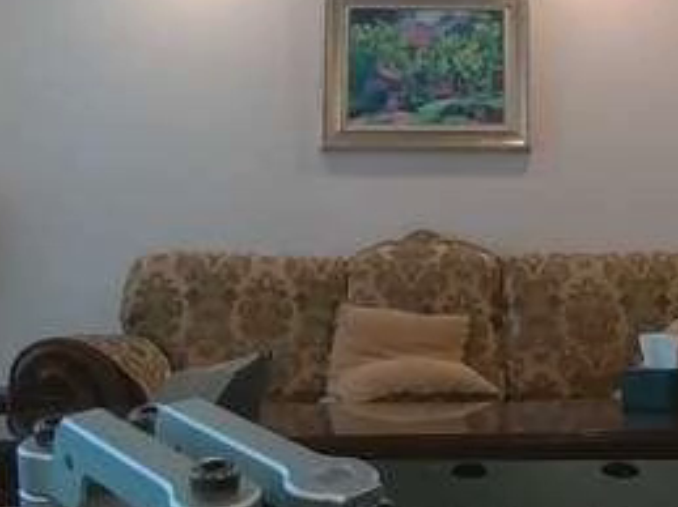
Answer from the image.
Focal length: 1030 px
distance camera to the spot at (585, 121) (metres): 3.88
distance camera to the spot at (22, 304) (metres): 3.96
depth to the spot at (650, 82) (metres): 3.88
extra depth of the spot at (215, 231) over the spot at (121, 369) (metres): 0.94
